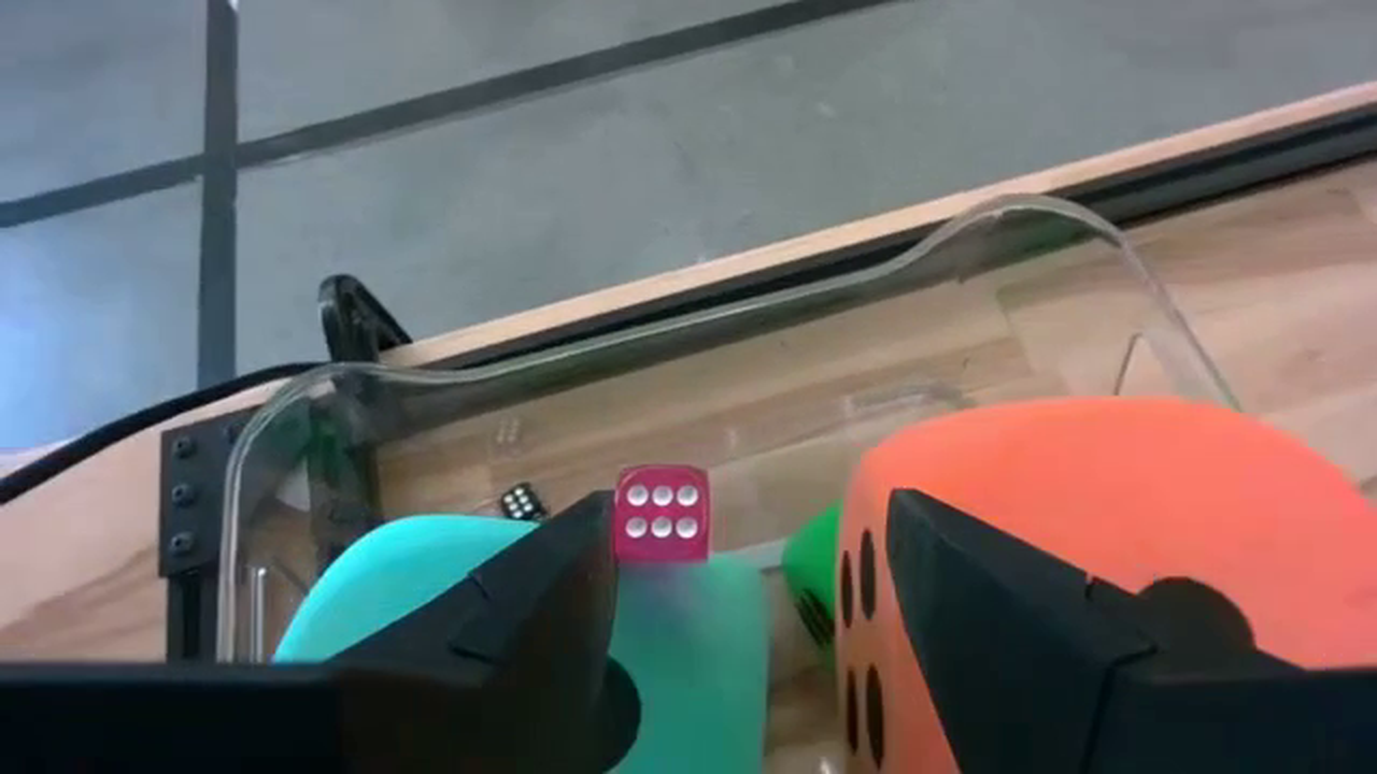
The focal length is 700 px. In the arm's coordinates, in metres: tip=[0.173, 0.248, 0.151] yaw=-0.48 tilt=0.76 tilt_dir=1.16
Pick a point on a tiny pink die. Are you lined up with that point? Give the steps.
Tiny pink die: pixel (661, 517)
Where the gripper would land if lowered vertically: (755, 616)
Error right in the picture: about -0.015 m
Error up in the picture: about -0.002 m
Picture right, in the arm's axes = (cos(yaw), sin(yaw)) = (cos(-0.48), sin(-0.48)) = (0.887, -0.462)
Picture up, in the arm's axes = (-sin(yaw), cos(yaw)) = (0.462, 0.887)
Move = error right * picture right + error up * picture up = -0.015 * (0.887, -0.462) + (-0.002) * (0.462, 0.887) = (-0.014, 0.005) m
Goal = tip + move = (0.173, 0.248) + (-0.014, 0.005) = (0.159, 0.253) m
Distance to move = sqrt((-0.014)^2 + 0.005^2) = 0.015 m
Lined up (within 0.02 m)? 0.015 < 0.02, so yes
